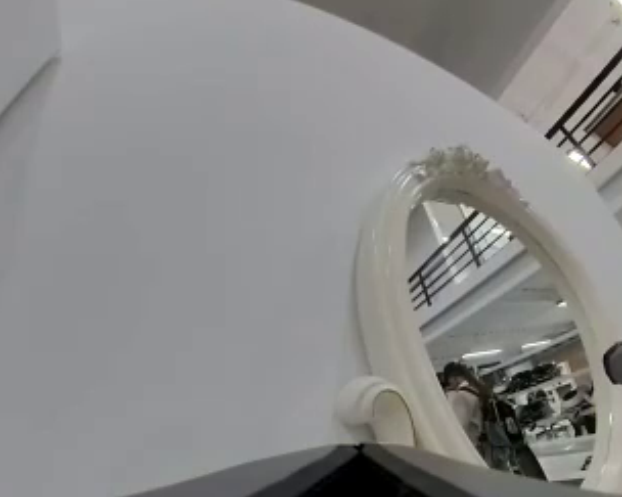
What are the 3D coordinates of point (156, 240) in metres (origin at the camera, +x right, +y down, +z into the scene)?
(-0.186, -0.012, 0.362)

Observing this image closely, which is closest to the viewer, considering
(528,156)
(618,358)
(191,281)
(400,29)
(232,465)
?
(618,358)

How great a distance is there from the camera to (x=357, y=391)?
10.97 inches

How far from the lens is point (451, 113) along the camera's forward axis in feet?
2.874

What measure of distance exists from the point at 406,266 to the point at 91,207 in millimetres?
407

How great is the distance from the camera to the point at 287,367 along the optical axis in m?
0.310

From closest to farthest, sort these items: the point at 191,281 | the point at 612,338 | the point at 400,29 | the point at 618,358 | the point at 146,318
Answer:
the point at 618,358 < the point at 146,318 < the point at 191,281 < the point at 612,338 < the point at 400,29

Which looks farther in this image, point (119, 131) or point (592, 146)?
point (592, 146)

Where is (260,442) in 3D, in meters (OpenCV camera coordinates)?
(-0.052, 0.182, 0.259)

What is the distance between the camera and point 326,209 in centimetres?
46.3

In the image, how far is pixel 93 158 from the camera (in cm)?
41.1

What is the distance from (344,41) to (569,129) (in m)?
3.525

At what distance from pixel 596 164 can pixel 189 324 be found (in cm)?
365.0

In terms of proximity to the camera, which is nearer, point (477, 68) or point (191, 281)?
point (191, 281)

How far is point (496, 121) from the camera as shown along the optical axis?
39.96 inches

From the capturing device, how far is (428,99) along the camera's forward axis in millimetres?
891

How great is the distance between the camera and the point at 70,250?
0.323 m

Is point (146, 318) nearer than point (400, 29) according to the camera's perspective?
Yes

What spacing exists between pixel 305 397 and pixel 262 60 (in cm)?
76.6

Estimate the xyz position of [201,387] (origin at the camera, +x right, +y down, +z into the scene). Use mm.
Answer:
(-110, 132, 278)

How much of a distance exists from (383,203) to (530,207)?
383 millimetres

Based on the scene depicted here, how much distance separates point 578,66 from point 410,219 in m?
5.258

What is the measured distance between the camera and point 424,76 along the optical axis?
104.2 centimetres
